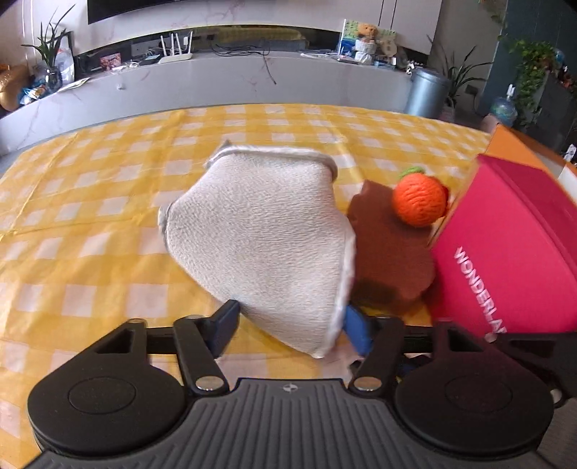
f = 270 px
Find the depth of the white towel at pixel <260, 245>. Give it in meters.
0.152 meters.
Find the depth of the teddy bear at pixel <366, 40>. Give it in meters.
1.309 meters.
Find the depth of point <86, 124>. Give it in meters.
1.218 meters.
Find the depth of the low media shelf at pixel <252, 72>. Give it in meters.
1.283 meters.
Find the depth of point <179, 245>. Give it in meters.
0.157 meters.
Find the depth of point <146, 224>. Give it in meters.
0.216 meters.
